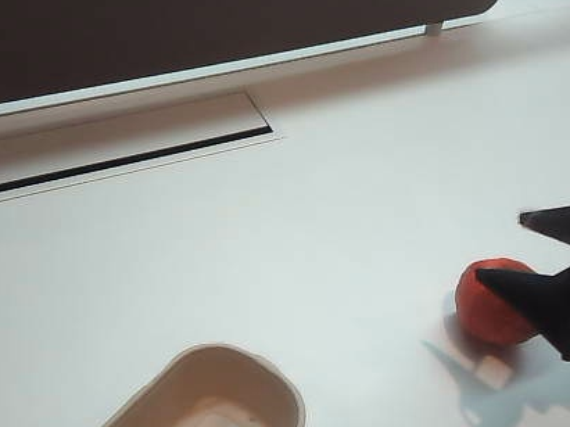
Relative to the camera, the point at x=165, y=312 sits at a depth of twenty-two inches.
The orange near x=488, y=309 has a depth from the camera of twenty inches.
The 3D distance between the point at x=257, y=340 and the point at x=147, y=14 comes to sixteen inches.
